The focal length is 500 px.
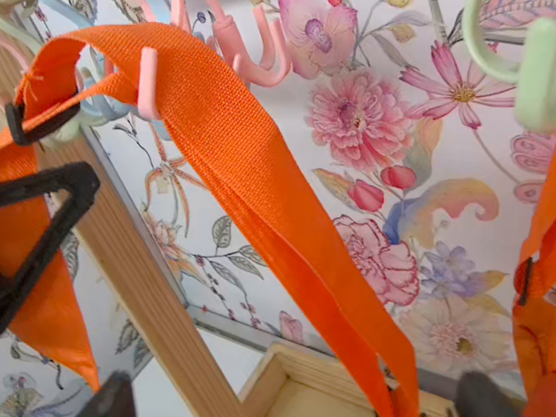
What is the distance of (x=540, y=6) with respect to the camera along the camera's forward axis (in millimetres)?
318

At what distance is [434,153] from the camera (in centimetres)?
44.4

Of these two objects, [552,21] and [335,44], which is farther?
[335,44]

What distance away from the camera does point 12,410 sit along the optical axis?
792 mm

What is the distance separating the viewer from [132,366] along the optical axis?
92.7 centimetres

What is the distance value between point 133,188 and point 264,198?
0.682m

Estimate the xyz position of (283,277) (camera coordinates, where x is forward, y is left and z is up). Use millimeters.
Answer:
(205, -3, -24)

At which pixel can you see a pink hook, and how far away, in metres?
(147, 72), 0.177 metres

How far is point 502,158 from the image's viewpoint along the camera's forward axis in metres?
0.408

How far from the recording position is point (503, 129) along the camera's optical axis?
0.390m

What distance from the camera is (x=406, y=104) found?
42.9 cm

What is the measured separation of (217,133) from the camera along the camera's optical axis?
18.6cm

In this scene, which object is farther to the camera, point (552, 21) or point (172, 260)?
point (172, 260)

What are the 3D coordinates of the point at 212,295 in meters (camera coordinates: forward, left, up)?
(0.880, 0.110, -0.128)

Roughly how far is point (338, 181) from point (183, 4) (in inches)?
13.26

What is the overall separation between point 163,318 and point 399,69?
0.327 m

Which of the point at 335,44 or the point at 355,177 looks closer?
the point at 335,44

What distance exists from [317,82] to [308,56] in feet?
0.087
